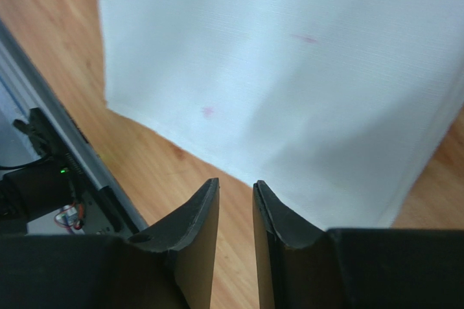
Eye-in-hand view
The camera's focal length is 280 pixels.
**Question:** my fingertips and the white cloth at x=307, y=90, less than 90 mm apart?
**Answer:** yes

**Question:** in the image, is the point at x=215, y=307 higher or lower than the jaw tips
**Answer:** lower

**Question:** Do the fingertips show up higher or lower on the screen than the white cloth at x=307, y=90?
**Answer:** lower

